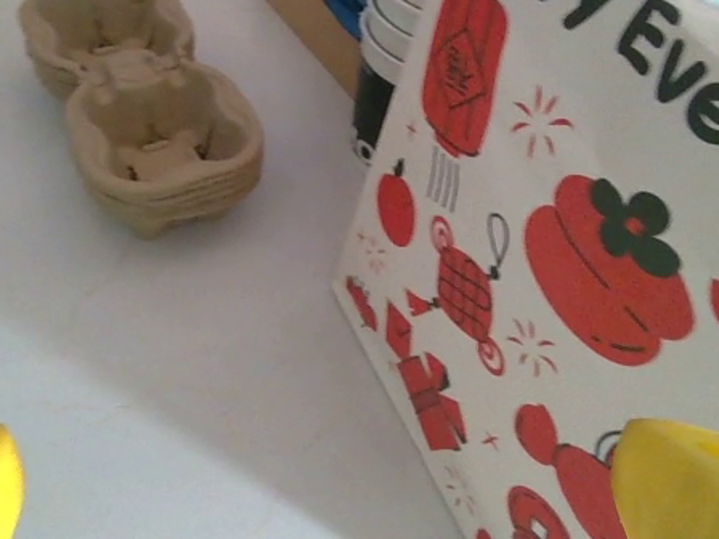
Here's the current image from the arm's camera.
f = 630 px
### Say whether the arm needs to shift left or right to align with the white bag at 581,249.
Right.

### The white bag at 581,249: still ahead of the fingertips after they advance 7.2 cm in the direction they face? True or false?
True.

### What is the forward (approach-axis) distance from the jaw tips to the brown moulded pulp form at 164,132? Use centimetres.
32.6 cm.

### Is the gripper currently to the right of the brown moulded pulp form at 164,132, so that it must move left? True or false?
True.

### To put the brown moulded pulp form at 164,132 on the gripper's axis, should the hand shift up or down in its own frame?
Down.

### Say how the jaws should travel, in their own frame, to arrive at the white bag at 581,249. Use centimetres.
8.3 cm to the right, 2.0 cm down, 10.2 cm forward.

